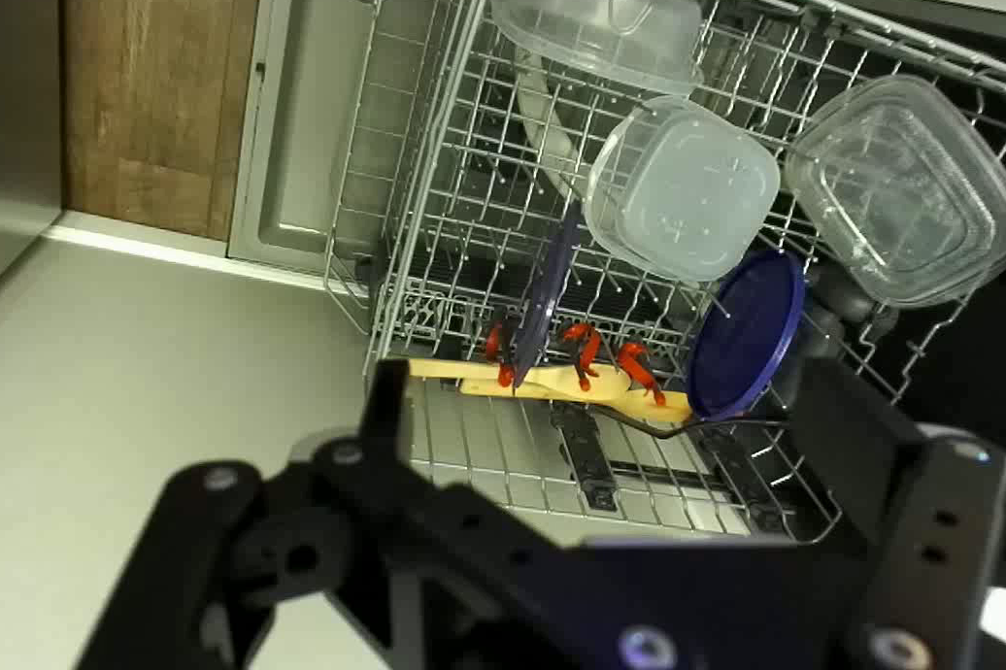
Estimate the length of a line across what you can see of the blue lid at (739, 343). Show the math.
Real size ≈ 17.9 cm
Edges: (702, 416), (787, 254)
Size in pixels = √((787 − 702)² + (416 − 254)²) = 183 px
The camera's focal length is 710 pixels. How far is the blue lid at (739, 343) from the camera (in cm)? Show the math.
Distance from the camera = focal length × real size / size in pixels = 710 × 17.9 / 183 = 69.4 cm
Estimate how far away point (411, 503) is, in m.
0.097
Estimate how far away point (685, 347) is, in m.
0.827
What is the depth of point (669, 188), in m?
0.647
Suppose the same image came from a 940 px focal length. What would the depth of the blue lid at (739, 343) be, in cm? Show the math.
Distance from the camera = focal length × real size / size in pixels = 940 × 17.9 / 183 = 91.9 cm
